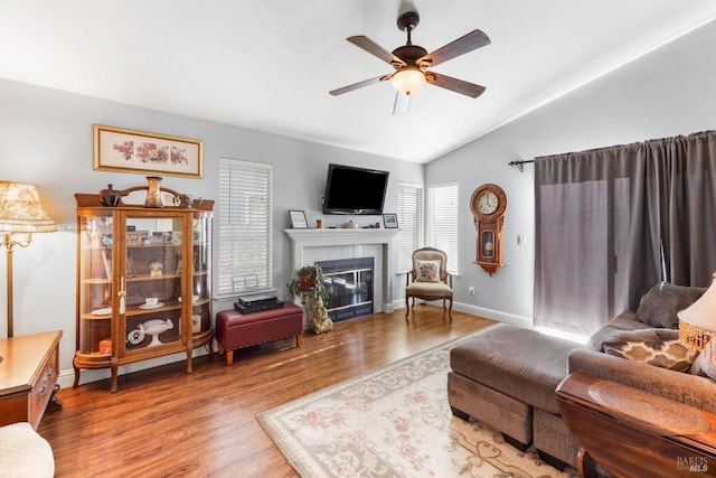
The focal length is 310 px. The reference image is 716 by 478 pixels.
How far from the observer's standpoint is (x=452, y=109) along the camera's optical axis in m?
3.93

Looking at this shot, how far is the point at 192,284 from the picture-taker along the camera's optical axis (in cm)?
316

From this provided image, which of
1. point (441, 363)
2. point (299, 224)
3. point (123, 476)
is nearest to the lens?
point (123, 476)

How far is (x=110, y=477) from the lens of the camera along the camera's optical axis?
1.80 m

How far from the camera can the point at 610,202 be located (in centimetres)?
359

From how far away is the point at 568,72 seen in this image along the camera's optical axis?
11.6 feet

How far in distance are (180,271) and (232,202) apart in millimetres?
987

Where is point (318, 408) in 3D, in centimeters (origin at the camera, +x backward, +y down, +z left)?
(-248, 134, 31)

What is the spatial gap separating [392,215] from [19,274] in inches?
172

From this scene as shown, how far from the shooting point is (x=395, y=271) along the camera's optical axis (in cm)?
535

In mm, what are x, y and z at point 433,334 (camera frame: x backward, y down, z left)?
(-4160, 1264, -1003)

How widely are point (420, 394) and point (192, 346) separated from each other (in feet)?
7.34

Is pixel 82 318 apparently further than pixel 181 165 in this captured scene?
No

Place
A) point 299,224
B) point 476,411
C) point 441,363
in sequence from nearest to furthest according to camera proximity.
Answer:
point 476,411 → point 441,363 → point 299,224

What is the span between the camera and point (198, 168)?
3385mm

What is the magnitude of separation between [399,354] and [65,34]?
392cm

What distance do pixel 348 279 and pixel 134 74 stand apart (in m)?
3.45

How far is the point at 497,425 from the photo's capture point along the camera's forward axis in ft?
6.88

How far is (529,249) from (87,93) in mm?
5281

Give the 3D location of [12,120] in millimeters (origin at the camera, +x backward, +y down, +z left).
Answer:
(-2520, -954, 2777)

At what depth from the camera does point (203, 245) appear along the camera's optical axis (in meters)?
3.27

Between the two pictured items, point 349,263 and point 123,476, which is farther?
point 349,263

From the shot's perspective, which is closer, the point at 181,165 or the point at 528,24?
the point at 528,24
